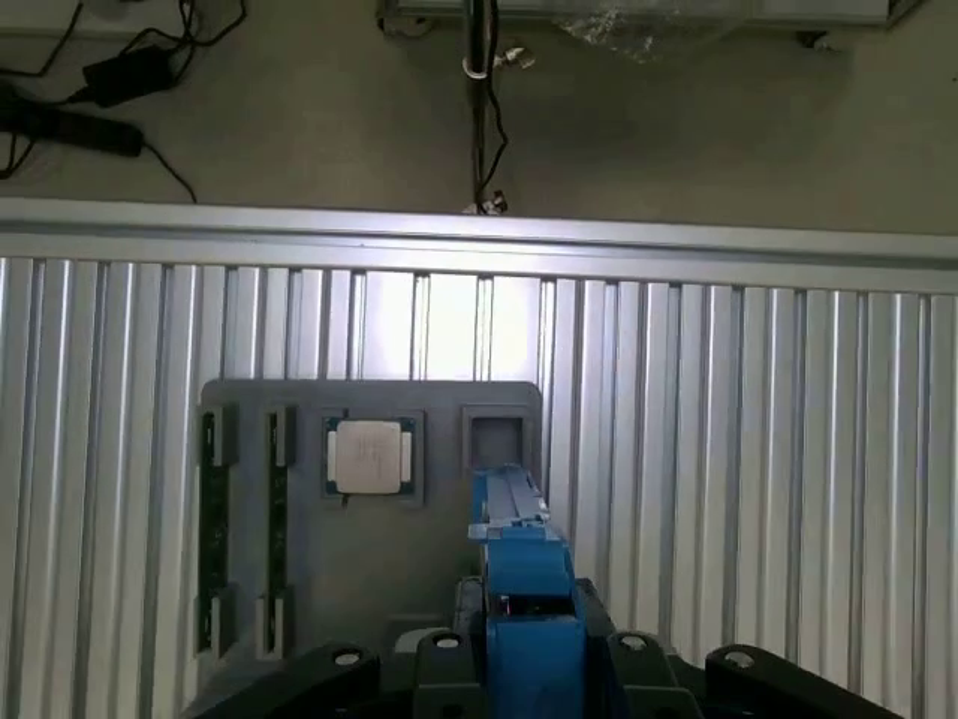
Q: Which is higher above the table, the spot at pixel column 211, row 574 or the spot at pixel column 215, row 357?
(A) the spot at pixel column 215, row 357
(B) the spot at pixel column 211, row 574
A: (B)
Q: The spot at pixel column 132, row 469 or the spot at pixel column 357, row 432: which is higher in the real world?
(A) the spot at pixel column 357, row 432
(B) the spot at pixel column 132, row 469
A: (A)
